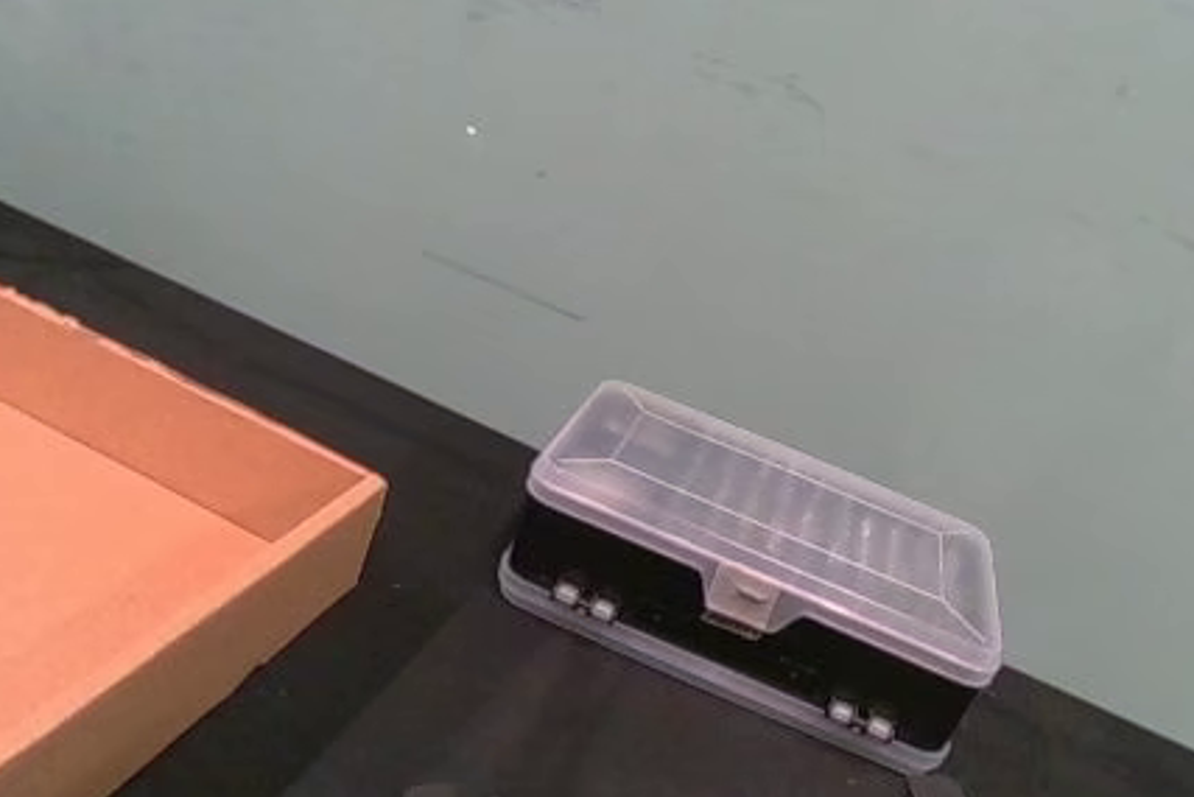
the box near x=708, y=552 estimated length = 151 mm
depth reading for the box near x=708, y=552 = 331 mm
